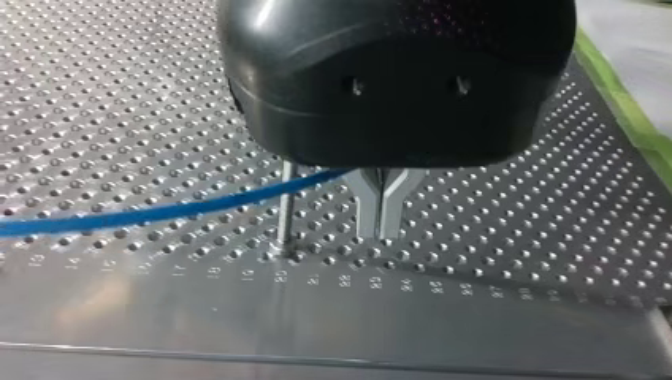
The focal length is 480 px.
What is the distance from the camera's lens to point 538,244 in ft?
1.154

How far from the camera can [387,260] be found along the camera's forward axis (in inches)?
12.53

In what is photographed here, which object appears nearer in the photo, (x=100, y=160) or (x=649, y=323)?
(x=649, y=323)

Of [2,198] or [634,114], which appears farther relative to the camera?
[634,114]

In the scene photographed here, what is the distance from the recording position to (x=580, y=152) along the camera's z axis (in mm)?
445

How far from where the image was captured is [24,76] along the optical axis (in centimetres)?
40.1

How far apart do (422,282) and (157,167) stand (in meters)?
0.204

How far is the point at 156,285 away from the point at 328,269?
0.103m

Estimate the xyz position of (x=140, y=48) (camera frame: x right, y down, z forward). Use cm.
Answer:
(-19.1, -14.9, 45.9)

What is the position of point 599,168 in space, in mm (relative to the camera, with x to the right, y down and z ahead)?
(231, -33, 432)

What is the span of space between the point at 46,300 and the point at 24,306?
1.1 centimetres

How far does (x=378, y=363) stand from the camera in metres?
0.264

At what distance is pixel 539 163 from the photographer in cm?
42.3

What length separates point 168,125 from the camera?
1.258 ft

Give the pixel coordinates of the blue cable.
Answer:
(157, 214)

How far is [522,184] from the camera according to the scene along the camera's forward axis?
0.398m

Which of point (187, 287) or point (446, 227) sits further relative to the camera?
point (446, 227)

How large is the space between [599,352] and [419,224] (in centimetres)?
13.7

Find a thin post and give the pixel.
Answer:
(284, 208)
